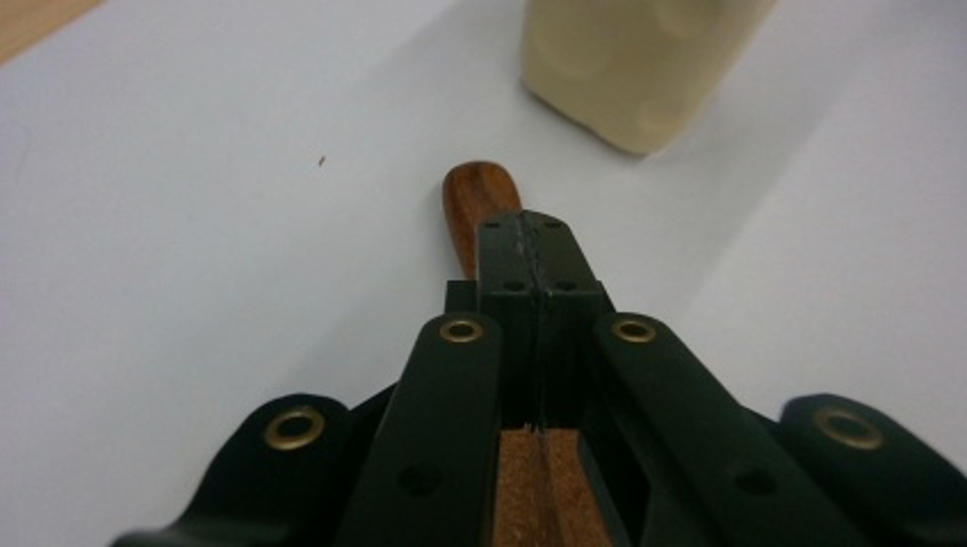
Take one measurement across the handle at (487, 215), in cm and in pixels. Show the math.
True size ≈ 3.0 cm
Edges: (447, 227), (522, 205)
Apparent size = √((522 - 447)² + (227 - 205)²) = 78 px
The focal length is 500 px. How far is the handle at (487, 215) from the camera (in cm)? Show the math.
Distance = focal length × true size / apparent size = 500 × 3.0 / 78 = 19.2 cm
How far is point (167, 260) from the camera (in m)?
0.20
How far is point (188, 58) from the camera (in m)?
0.23
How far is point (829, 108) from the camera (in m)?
0.24
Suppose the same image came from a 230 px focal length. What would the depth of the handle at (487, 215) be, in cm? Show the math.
Distance = focal length × true size / apparent size = 230 × 3.0 / 78 = 8.8 cm
